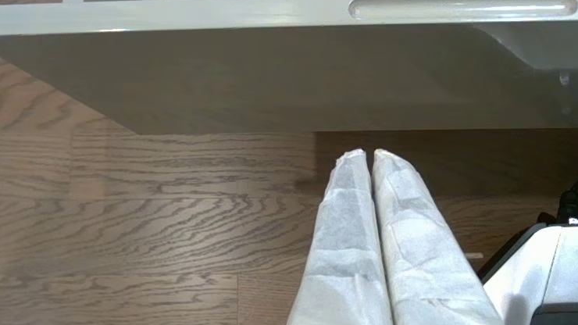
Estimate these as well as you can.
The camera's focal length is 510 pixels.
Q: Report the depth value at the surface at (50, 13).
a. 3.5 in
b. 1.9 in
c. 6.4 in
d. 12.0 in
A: d
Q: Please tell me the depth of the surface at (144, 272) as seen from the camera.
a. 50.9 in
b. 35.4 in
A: b
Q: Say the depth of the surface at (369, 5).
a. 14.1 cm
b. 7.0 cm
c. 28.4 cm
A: c
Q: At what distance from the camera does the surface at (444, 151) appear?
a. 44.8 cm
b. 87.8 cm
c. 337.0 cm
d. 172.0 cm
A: b
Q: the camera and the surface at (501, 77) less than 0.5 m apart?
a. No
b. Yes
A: b
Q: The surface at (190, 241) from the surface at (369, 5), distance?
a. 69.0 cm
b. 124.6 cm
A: a
